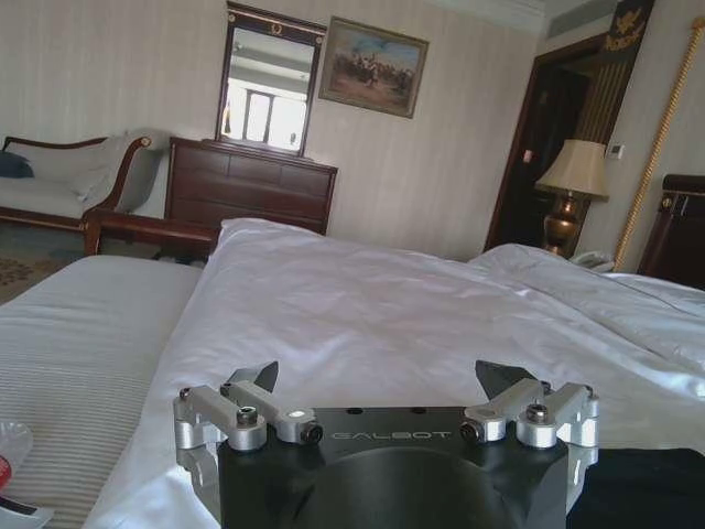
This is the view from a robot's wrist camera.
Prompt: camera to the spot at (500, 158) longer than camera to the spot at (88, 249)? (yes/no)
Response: Yes.

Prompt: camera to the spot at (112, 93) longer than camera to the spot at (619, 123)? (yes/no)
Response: Yes.

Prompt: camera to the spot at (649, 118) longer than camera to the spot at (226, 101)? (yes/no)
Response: No.

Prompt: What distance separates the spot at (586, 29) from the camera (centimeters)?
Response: 310 cm, roughly.

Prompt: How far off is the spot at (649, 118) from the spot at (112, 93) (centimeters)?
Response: I get 357 cm.

